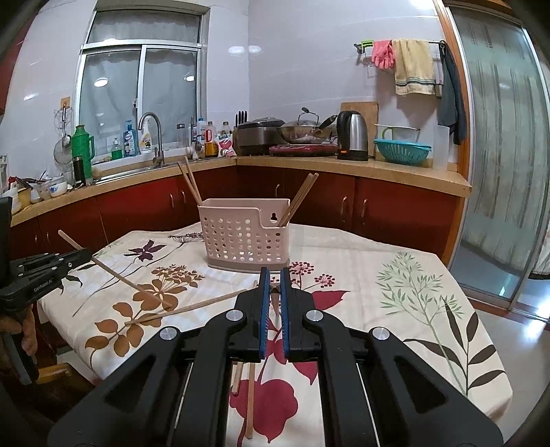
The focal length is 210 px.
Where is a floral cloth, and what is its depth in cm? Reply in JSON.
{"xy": [367, 283], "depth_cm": 39.0}
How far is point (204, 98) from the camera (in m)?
1.488
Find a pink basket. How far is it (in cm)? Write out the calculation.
Pixel: (243, 239)
Opposite edges: (243, 198), (243, 272)
Size in the image = 272 - 198 = 74 px
True size ≈ 16.0 cm
Depth = focal length · true size / size in the image = 210 · 16.0 / 74 = 45.4 cm
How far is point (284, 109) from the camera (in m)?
1.509
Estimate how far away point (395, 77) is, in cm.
82.9
